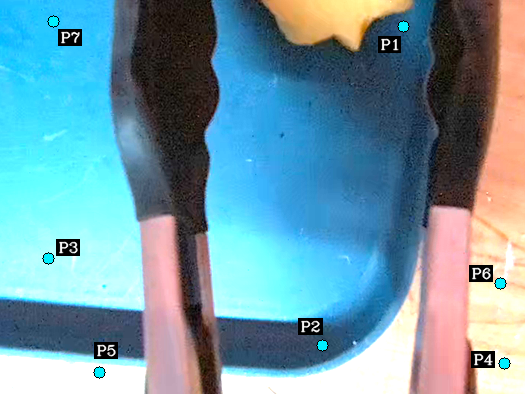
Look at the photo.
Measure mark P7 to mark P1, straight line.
roughly 3.6 inches

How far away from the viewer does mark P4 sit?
roughly 6.0 inches

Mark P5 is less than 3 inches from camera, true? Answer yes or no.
no

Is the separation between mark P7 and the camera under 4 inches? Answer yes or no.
no

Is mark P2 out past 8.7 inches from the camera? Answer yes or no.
no

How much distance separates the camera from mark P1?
roughly 5.2 inches

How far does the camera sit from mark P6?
roughly 5.9 inches

